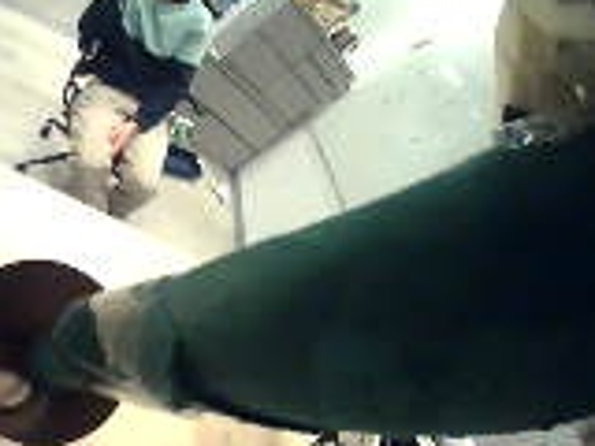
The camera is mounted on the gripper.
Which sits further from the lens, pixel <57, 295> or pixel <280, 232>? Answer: Pixel <280, 232>
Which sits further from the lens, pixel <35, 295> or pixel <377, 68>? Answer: Pixel <377, 68>
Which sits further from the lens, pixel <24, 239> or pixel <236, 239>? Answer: Pixel <236, 239>
